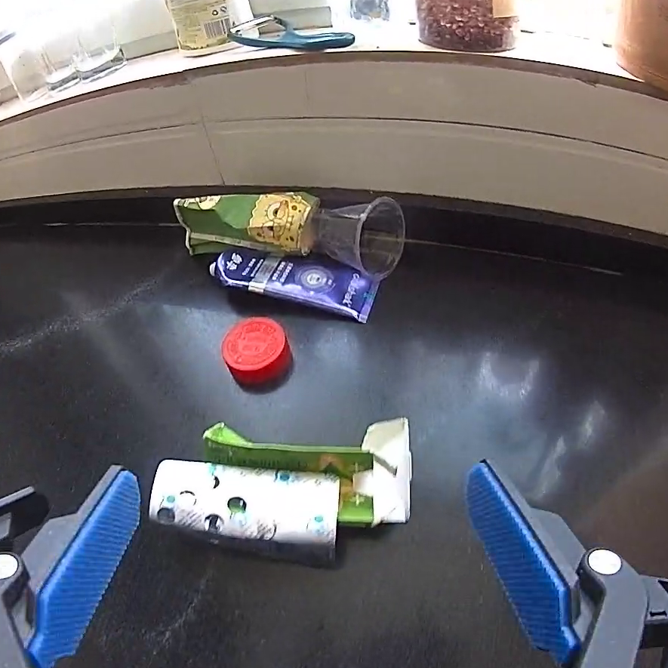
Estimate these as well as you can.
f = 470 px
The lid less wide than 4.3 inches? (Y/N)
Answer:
Y
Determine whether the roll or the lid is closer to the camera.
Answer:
the roll
